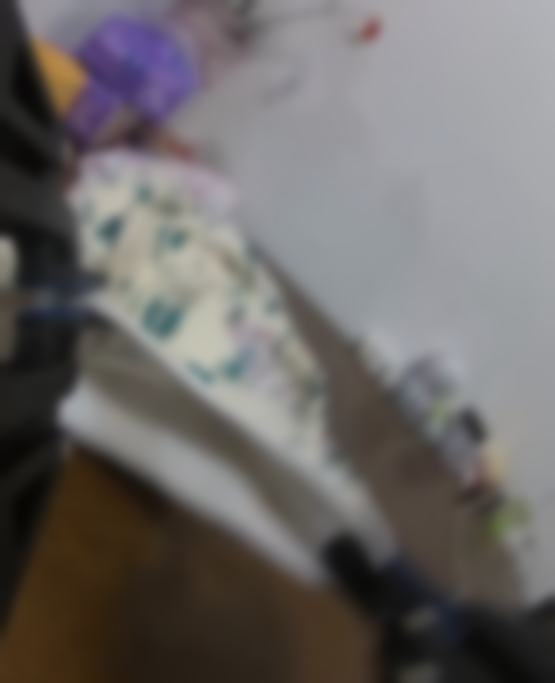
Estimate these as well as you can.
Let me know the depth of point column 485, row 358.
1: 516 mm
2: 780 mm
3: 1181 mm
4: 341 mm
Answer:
2: 780 mm
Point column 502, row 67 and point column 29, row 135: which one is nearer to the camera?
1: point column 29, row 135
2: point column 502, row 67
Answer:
1: point column 29, row 135
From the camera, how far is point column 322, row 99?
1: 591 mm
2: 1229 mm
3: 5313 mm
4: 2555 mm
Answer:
1: 591 mm
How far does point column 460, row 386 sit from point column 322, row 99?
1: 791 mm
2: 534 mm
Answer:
2: 534 mm
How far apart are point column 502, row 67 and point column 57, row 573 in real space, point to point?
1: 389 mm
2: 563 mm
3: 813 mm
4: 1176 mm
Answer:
3: 813 mm
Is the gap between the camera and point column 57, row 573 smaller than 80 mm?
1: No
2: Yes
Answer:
1: No
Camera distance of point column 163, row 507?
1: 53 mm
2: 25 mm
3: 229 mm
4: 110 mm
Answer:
3: 229 mm
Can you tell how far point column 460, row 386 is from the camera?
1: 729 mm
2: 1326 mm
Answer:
1: 729 mm
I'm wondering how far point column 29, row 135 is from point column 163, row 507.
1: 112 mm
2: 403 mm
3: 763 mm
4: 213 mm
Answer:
4: 213 mm
